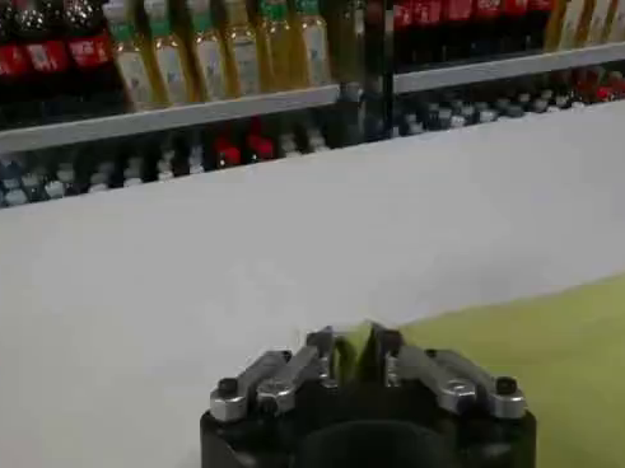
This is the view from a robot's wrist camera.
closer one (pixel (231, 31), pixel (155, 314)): pixel (155, 314)
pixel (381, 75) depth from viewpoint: 33.2 inches
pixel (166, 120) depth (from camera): 34.0 inches
